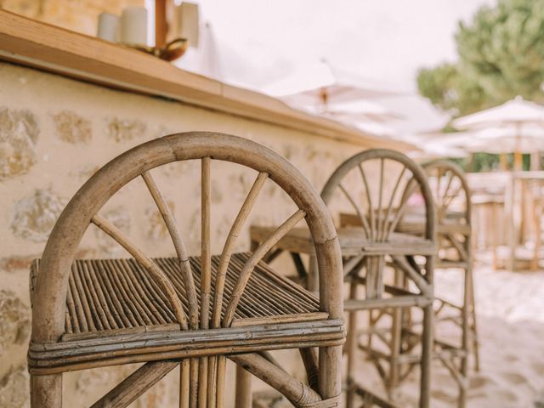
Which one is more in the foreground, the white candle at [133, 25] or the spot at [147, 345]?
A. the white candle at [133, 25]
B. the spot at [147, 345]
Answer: B
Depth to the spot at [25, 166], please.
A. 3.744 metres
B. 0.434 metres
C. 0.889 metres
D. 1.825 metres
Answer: D
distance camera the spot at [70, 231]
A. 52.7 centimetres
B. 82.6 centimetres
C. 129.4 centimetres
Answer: C
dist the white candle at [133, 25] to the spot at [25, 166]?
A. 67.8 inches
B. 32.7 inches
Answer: B
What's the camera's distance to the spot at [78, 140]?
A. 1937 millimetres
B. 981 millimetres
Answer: A
